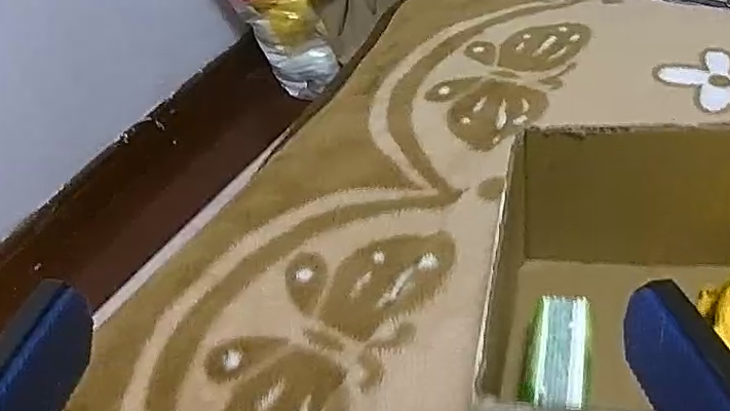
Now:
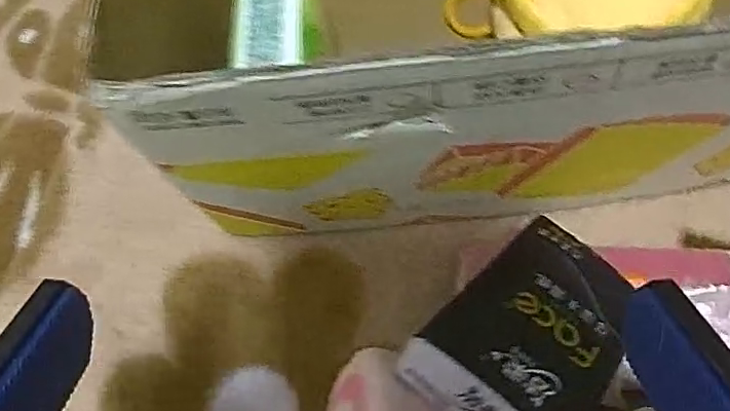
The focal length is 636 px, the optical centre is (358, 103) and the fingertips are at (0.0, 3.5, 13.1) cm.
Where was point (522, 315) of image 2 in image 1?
out of view
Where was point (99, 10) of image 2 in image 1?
[483, 341]
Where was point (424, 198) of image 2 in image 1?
out of view
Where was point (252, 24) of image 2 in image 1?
[549, 346]
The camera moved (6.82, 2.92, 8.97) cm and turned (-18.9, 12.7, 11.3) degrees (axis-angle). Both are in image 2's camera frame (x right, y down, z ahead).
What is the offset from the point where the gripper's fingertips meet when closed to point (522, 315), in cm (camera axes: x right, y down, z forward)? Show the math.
Match in image 1: out of view, so can't triangulate
Depth by eye ≈ 14.5 cm
Right of the camera ≈ 4.0 cm
Down from the camera ≈ 5.2 cm
Offset = (right, down, depth) - fingertips = (4.0, 5.2, 14.5) - (0.0, 3.5, 13.1) = (4.0, 1.7, 1.4) cm
Between the fingers? no
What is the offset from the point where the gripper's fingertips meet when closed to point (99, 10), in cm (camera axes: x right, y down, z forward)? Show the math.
Match in image 1: (483, 341)
Lens distortion: too large to triangulate
Depth by eye ≈ 14.5 cm
Right of the camera ≈ -6.3 cm
Down from the camera ≈ -2.3 cm
Offset = (right, down, depth) - fingertips = (-6.3, -2.3, 14.5) - (0.0, 3.5, 13.1) = (-6.3, -5.8, 1.4) cm
Between the fingers? no
